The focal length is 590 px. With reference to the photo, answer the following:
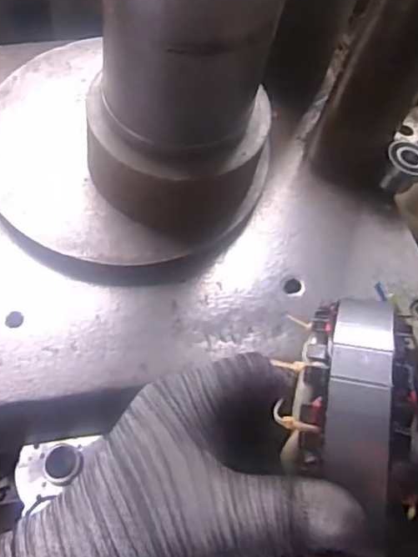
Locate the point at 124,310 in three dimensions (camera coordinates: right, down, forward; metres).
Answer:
(-0.069, 0.023, 0.475)

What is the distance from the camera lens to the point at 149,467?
26.9cm

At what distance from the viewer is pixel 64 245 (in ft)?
1.538

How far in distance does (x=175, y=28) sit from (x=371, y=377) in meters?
0.210

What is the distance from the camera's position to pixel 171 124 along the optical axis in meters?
0.411

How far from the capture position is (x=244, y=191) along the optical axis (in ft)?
1.685

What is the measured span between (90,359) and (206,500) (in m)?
0.213

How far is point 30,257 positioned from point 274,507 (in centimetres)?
30.6

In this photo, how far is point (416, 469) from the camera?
0.334 meters

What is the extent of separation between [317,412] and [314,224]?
0.284 m

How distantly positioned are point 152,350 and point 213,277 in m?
0.080

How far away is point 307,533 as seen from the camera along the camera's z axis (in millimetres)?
255

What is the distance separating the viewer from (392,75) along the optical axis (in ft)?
1.509

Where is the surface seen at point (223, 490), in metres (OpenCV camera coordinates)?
(0.003, 0.084, 0.265)

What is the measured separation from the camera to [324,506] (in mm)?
256

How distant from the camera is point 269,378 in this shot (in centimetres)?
29.6

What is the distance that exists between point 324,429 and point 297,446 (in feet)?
0.054

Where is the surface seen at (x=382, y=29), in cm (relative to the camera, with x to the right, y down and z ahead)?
(12.4, -18.2, 42.7)
